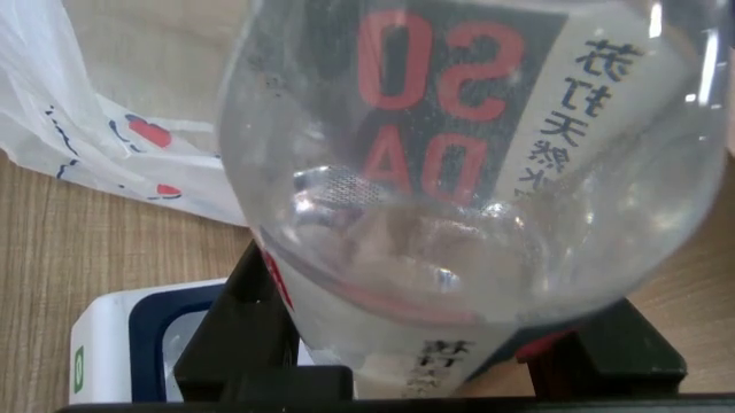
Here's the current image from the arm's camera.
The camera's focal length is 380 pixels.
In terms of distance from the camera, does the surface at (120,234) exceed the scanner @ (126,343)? yes
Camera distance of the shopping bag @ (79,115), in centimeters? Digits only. 14.1
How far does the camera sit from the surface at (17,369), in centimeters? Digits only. 16.8
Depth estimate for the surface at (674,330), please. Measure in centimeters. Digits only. 29.5
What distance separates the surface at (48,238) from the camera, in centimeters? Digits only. 19.9
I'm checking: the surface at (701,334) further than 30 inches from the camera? no
